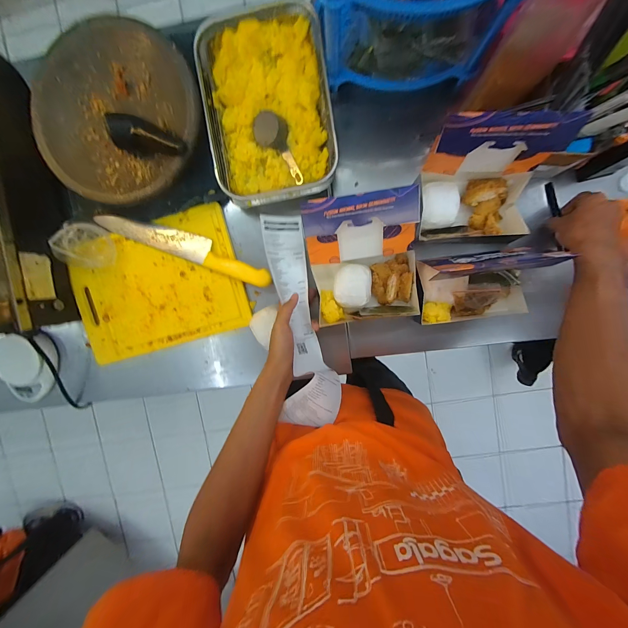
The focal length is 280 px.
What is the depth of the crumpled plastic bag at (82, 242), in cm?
53.8
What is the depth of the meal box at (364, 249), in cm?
48.6
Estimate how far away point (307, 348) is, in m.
0.444
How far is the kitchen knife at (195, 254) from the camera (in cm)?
55.2
